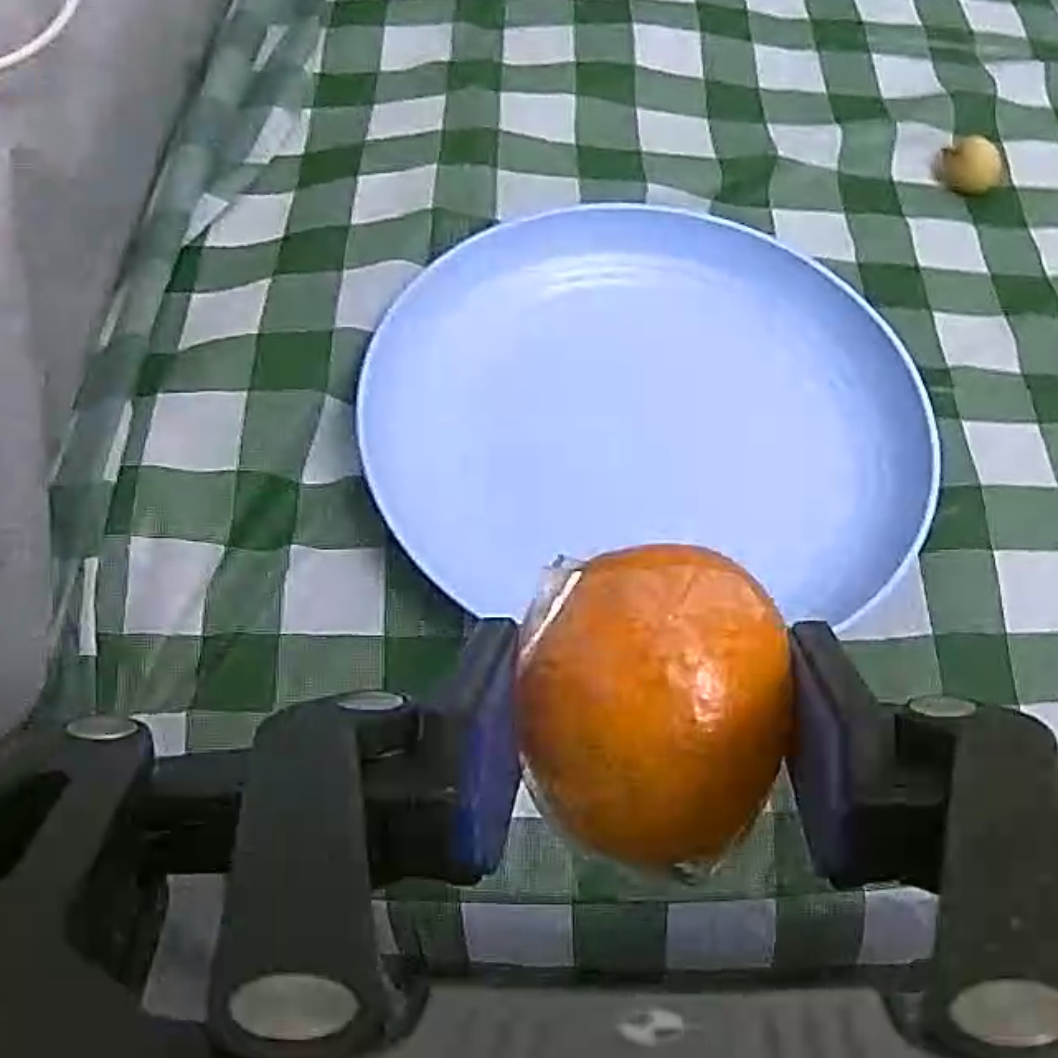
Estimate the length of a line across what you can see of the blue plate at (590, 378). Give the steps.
Actual size: about 19.5 cm
Opposite edges: (359, 405), (931, 419)
Size in the image = sqrt((931 - 359)^2 + (419 - 405)^2) = 572 px
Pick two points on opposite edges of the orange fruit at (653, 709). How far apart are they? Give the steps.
Actual size: about 3.7 cm
Opposite edges: (653, 545), (653, 867)
Size in the image = 867 - 545 = 322 px
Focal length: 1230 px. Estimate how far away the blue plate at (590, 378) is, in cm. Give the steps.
Distance = focal length * actual size / size in the image = 1230 * 19.5 / 572 = 41.9 cm
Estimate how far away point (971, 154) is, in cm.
53.7
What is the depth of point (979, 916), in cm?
6.9
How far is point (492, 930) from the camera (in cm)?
32.8
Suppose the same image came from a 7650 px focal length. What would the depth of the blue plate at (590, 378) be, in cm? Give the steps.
Distance = focal length * actual size / size in the image = 7650 * 19.5 / 572 = 260.8 cm
